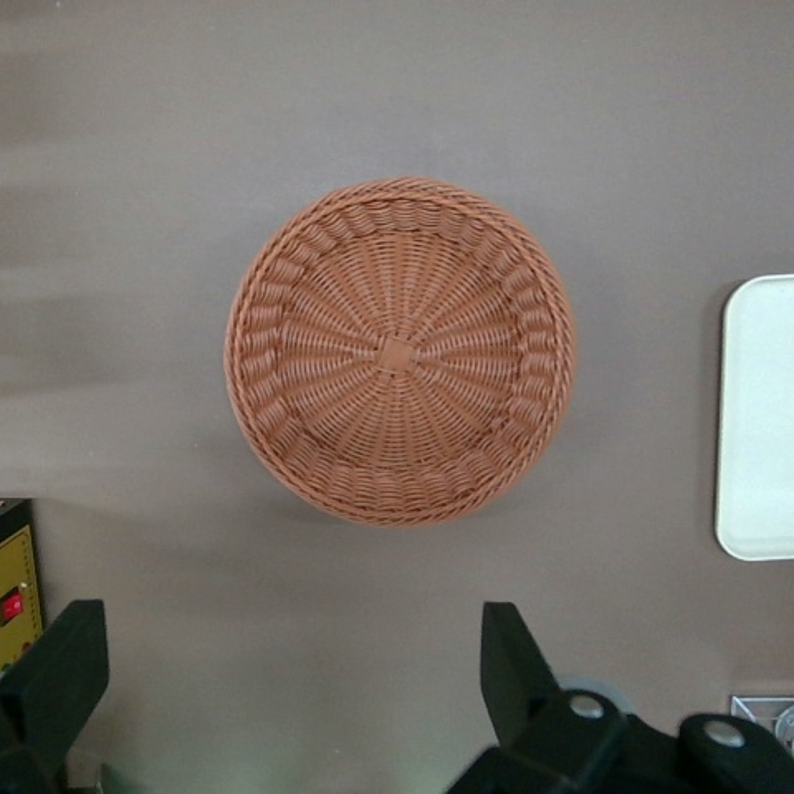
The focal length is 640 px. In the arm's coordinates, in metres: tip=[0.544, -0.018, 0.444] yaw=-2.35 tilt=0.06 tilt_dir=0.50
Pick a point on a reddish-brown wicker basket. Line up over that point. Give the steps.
Reddish-brown wicker basket: at (399, 346)
Going straight down, the gripper lands at: (358, 393)
Error right in the image ~ 0.037 m
Error up in the image ~ 0.042 m
Image right, in the arm's axes = (cos(yaw), sin(yaw)) = (cos(-2.35), sin(-2.35)) = (-0.703, -0.711)
Image up, in the arm's axes = (-sin(yaw), cos(yaw)) = (0.711, -0.703)
Move = error right * image right + error up * image up = 0.037 * (-0.703, -0.711) + 0.042 * (0.711, -0.703) = (0.004, -0.056) m
Target = tip + move = (0.544, -0.018) + (0.004, -0.056) = (0.548, -0.074) m
Distance to move = sqrt(0.004**2 + (-0.056)**2) = 0.056 m
Lined up before moving (within 0.02 m)? 0.056 >= 0.02, so no
